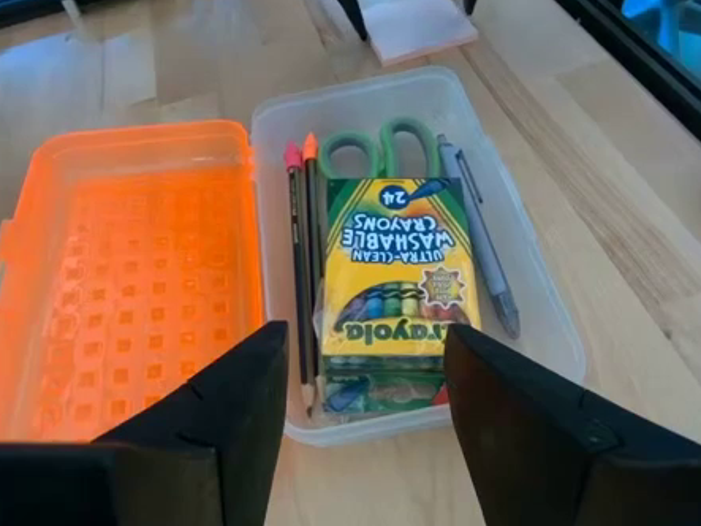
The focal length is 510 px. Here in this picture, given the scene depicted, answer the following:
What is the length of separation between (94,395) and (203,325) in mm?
64

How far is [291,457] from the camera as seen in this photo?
0.237 metres

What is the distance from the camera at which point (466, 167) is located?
0.311 metres

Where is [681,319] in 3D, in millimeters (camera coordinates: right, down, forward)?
(160, 27, 256)

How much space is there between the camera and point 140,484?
3.8 centimetres

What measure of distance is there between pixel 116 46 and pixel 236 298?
316 millimetres

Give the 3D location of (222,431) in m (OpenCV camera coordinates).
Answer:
(-0.016, 0.020, 0.061)

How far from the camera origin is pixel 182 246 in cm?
30.6

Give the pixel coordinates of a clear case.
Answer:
(543, 289)

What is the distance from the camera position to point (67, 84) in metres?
0.432

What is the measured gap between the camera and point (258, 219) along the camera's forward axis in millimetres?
286

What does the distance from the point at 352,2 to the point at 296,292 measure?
22.9 centimetres

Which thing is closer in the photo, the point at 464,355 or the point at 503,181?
the point at 464,355

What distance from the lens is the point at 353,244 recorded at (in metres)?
0.250

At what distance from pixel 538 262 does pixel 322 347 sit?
120 millimetres

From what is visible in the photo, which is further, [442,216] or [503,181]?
[503,181]

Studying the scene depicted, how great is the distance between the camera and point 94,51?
457mm

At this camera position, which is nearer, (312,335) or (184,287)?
(312,335)

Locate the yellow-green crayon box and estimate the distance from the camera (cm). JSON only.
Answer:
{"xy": [397, 271], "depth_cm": 24.3}

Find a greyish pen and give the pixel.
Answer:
[478,228]

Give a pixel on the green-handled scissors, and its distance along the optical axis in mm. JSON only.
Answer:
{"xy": [380, 146], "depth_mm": 337}
